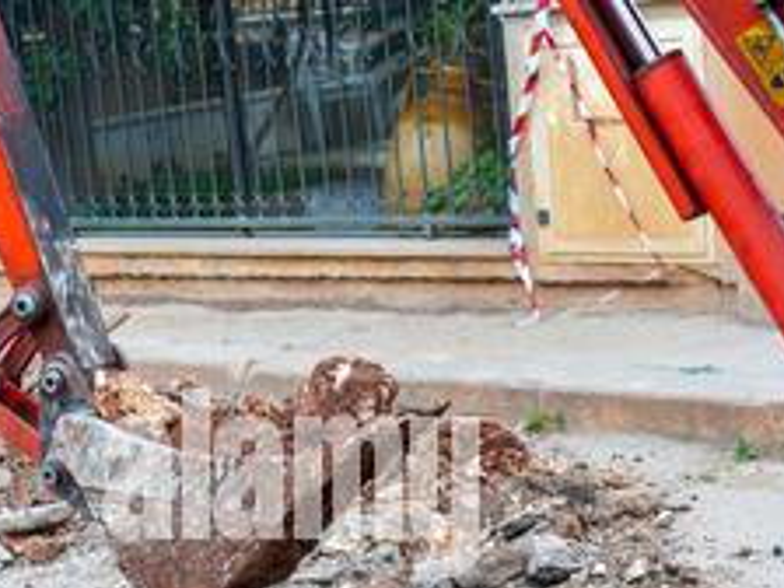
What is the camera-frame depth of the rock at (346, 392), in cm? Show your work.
Opposite edges: (295, 392), (399, 392)
Actual size across the line of sight: about 32.1 cm
Apparent size = 399 - 295 = 104 px
Focal length: about 2540 px
Depth = focal length * actual size / apparent size = 2540 * 32.1 / 104 = 784.0 cm
